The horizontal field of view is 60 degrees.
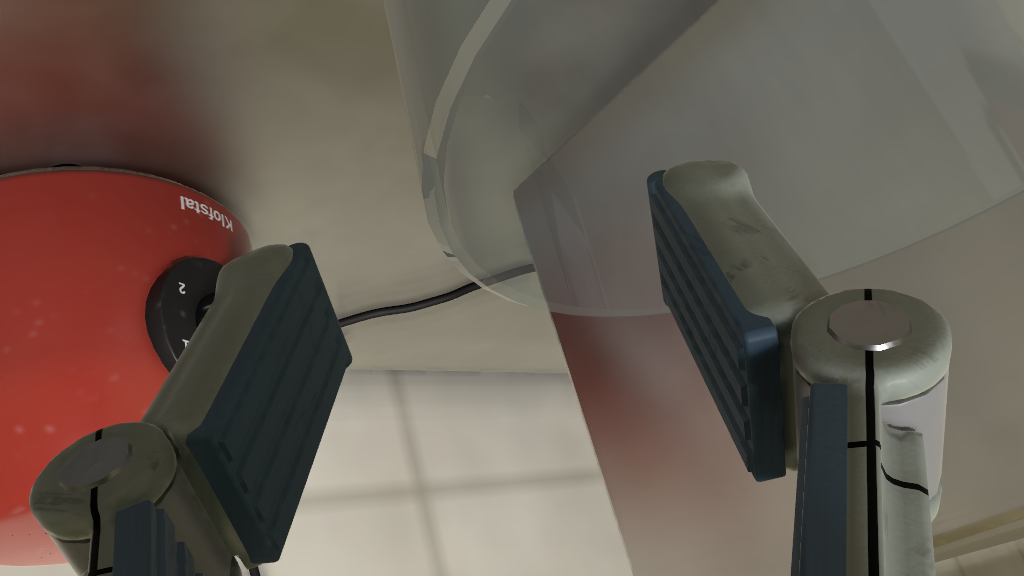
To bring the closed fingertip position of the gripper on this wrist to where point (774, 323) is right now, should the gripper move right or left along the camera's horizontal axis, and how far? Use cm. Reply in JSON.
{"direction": "right", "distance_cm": 3.1}

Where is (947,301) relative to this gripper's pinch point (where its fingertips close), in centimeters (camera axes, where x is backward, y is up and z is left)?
(-18.3, -0.2, -15.5)

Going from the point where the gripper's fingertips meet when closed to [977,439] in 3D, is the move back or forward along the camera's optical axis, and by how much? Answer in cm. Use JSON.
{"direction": "forward", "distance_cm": 17.2}

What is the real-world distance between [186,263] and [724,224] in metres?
0.337

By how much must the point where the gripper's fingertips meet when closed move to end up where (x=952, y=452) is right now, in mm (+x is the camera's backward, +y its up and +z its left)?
(-178, -54, -154)

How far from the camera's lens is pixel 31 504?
0.304 feet

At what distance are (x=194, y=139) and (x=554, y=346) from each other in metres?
0.435

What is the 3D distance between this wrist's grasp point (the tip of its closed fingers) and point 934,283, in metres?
0.241

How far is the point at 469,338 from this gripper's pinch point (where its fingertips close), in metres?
0.593

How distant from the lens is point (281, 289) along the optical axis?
0.121 meters

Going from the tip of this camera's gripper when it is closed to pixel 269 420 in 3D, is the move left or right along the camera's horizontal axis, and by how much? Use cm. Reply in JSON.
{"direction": "left", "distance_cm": 2.7}

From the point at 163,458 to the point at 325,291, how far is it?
1.74 inches

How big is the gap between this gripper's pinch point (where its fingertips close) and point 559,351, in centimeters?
67.9

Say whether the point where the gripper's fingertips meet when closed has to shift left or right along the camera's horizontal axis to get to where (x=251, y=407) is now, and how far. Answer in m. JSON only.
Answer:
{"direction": "left", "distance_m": 0.028}

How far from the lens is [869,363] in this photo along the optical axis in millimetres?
83

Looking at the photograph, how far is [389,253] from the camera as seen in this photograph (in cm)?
55.8

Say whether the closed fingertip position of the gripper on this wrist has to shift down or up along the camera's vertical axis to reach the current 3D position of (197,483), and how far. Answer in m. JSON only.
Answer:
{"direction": "down", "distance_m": 0.020}

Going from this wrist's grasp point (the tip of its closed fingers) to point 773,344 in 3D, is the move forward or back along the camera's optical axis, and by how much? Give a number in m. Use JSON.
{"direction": "back", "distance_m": 0.034}

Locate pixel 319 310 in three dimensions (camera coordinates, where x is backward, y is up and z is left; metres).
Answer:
(-0.131, -0.003, 0.028)

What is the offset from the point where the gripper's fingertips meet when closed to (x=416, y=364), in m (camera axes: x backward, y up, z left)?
(-0.610, -0.061, 0.076)
